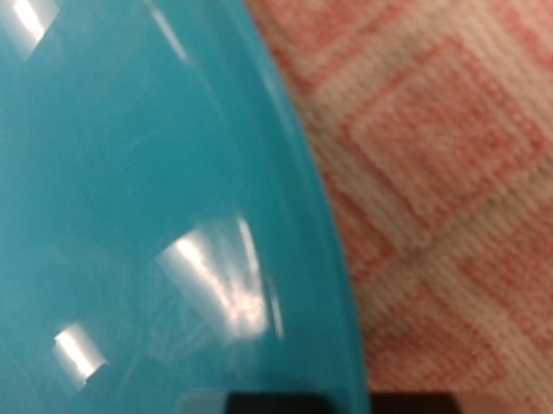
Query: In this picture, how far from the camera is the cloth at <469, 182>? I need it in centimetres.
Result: 6.9 centimetres.
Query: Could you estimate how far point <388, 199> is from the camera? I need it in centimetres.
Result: 7.3 centimetres.
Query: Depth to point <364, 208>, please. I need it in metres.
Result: 0.075 metres.
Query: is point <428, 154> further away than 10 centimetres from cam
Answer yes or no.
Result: No.
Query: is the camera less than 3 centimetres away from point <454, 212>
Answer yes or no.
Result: No.
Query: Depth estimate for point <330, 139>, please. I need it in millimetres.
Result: 73 millimetres.
